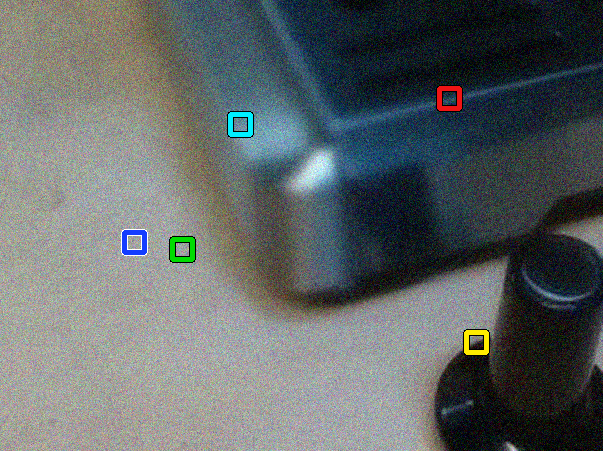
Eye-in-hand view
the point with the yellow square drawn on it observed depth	403 mm.
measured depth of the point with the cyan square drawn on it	385 mm.
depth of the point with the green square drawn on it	423 mm.
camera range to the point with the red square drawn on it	387 mm.
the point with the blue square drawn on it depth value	424 mm.
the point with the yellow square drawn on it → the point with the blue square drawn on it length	107 mm.
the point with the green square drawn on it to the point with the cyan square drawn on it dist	55 mm.
